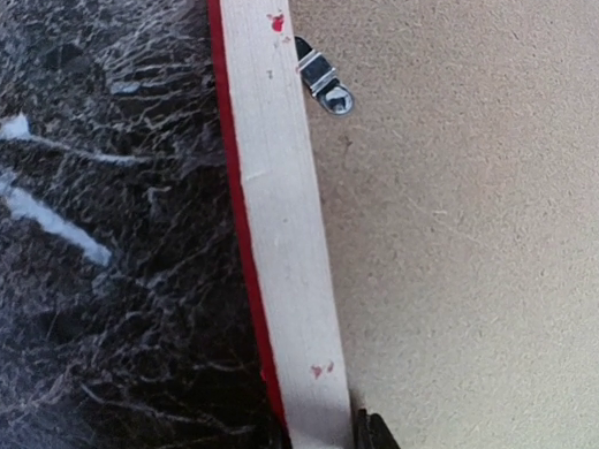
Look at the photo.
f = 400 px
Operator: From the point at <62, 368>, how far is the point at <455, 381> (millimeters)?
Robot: 107 millimeters.
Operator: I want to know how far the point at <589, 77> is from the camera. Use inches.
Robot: 4.2 inches.
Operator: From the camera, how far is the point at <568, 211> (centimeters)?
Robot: 10.8 centimeters.
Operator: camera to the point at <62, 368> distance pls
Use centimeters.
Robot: 8.4 centimeters.
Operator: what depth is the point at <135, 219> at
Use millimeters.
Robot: 89 millimeters.
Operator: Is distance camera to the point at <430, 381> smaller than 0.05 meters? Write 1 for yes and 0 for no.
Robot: 0
